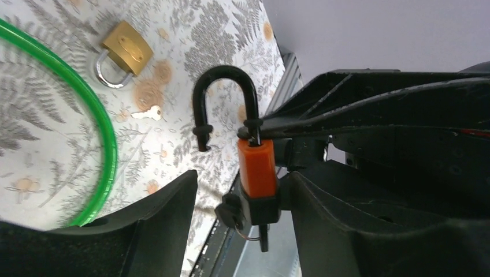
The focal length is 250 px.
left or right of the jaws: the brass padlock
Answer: left
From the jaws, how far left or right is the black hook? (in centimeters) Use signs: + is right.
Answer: -0.5
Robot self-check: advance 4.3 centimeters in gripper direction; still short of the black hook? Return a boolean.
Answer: False
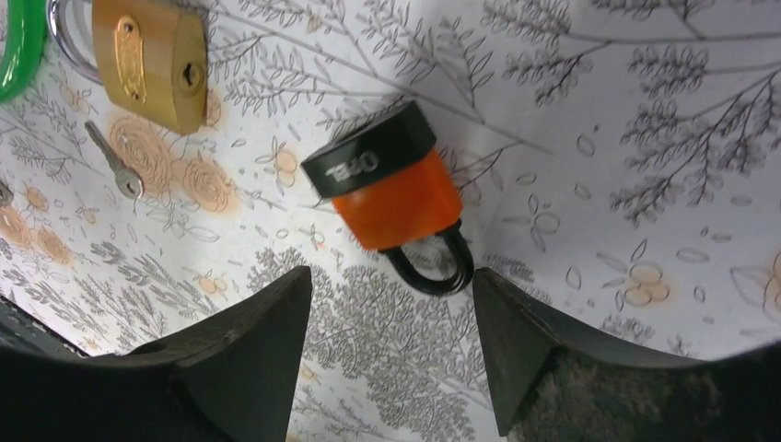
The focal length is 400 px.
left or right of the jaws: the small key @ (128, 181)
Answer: left
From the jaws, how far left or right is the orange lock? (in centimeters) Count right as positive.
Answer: -0.4
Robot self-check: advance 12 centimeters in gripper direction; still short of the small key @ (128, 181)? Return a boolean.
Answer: False
